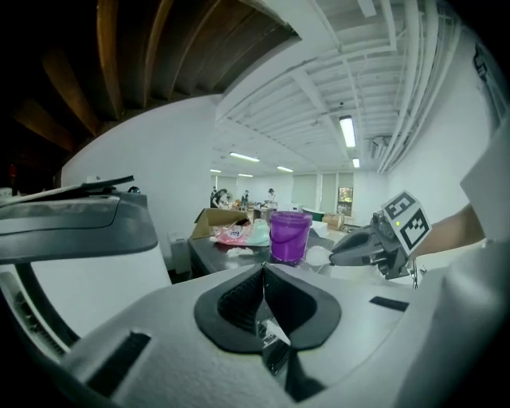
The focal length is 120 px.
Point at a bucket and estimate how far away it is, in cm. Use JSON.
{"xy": [288, 236], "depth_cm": 40.1}
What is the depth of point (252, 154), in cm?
422.8
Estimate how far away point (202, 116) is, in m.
1.293
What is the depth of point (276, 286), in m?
0.082
